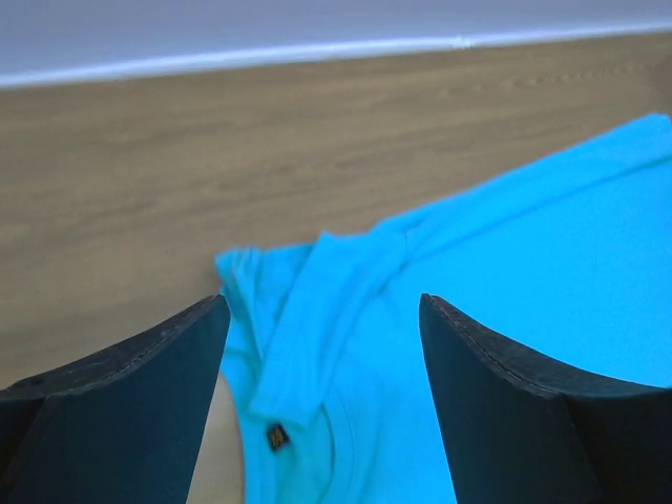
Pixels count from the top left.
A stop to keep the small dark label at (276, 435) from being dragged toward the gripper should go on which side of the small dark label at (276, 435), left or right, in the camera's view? right
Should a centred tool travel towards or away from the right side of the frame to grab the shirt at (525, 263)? towards
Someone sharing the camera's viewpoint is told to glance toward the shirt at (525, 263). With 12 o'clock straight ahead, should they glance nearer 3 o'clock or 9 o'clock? 3 o'clock
